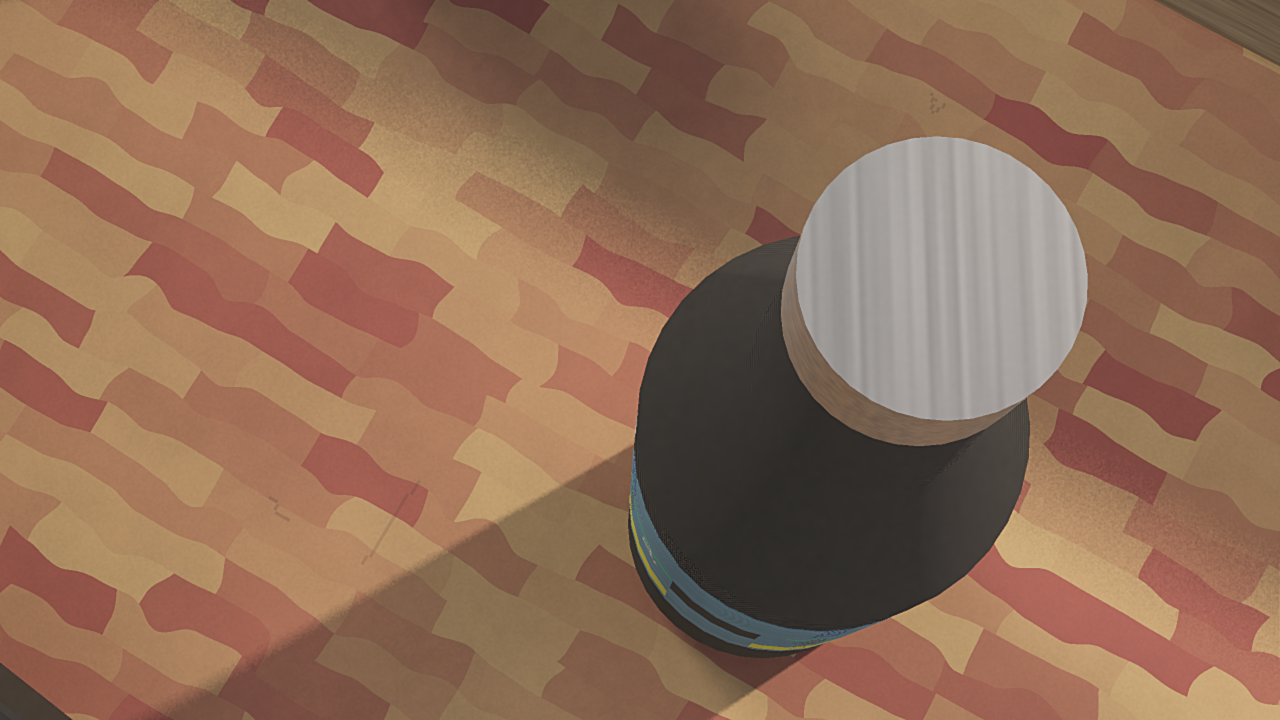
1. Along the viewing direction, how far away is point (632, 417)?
16.5 inches.
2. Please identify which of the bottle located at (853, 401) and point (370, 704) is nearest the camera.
The bottle located at (853, 401).
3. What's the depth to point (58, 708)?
15.9 inches.
